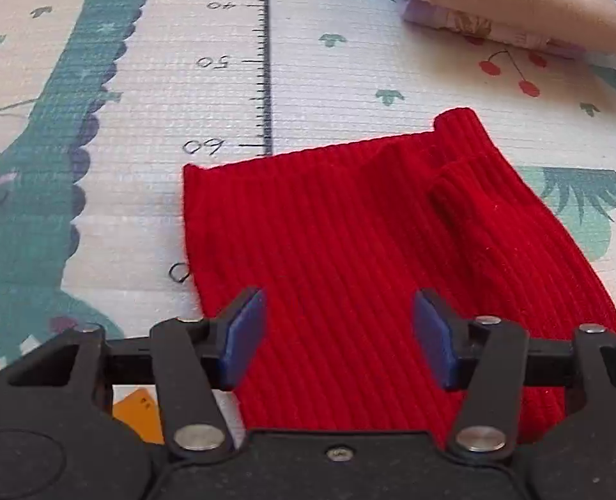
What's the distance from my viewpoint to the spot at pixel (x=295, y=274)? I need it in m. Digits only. 0.271
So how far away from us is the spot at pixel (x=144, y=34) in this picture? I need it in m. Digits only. 0.399
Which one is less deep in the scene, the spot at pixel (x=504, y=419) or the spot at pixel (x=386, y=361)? spot at pixel (x=504, y=419)
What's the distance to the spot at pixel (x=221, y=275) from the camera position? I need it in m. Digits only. 0.265
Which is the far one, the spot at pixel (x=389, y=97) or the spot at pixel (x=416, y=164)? spot at pixel (x=389, y=97)
